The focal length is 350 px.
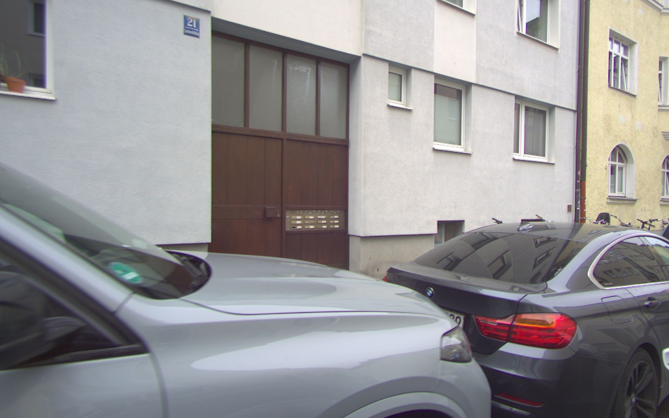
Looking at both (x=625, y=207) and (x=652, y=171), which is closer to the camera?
(x=625, y=207)

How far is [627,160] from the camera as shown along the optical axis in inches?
442

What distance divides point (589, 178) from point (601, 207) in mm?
1103

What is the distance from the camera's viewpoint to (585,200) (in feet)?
32.5

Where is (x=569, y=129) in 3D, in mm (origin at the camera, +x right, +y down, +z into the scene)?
(6628, -2055, 9317)

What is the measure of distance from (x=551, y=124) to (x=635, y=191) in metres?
5.39

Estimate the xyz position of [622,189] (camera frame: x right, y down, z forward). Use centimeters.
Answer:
(988, -60, 1134)

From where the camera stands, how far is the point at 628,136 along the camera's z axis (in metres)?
11.1

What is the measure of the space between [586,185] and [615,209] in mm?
1960

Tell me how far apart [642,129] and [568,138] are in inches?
194

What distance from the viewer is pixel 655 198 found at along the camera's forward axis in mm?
12186

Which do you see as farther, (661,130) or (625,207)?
(661,130)

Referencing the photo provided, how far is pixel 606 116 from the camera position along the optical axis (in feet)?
34.2

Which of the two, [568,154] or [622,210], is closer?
[568,154]

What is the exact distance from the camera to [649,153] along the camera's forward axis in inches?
469

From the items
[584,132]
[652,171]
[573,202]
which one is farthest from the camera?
[652,171]

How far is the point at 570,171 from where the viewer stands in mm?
9362

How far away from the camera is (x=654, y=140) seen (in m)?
12.1

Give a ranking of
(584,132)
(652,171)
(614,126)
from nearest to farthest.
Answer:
(584,132) → (614,126) → (652,171)

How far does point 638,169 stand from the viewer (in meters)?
11.5

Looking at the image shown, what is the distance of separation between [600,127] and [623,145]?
1.58 m

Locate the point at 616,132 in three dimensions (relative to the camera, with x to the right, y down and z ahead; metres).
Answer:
(9.13, -2.30, 10.73)

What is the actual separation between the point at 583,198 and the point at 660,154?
19.6 ft
